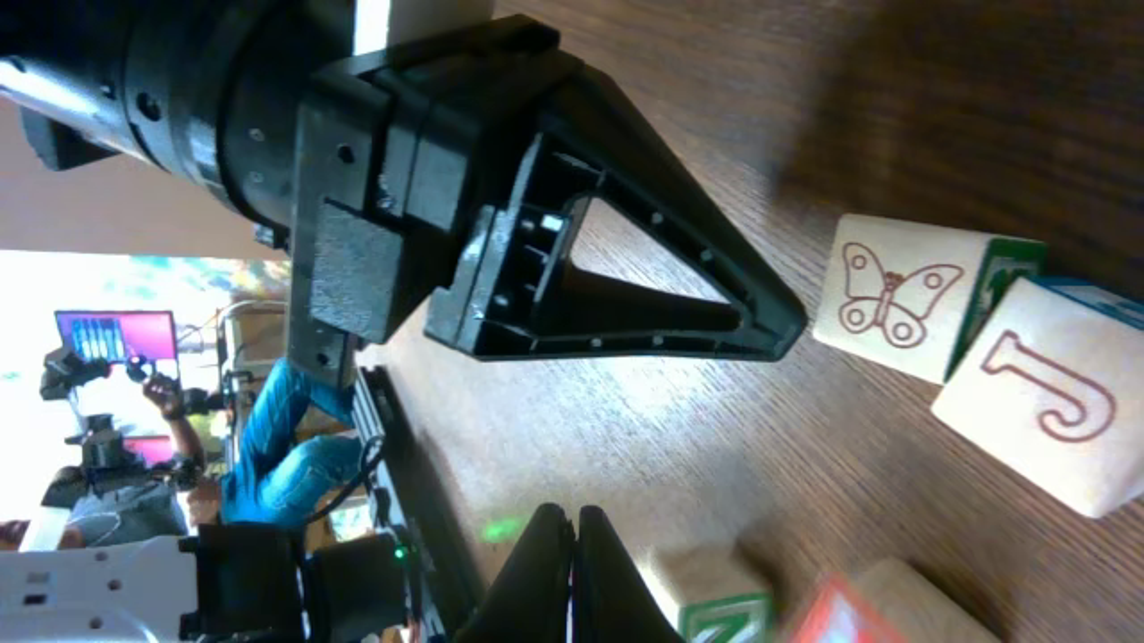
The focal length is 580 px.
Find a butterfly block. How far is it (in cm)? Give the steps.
Location: (903, 297)
Edge pixels: (907, 373), (944, 227)
Apparent size = √((944 − 907)² + (373 − 227)²) = 151 px
Real size ≈ 3.0 cm
Distance = focal length × real size ÷ apparent size = 580 × 3.0 ÷ 151 = 11.5 cm
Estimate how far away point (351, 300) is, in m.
0.11
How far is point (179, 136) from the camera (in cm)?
12.7
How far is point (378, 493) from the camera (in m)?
0.45
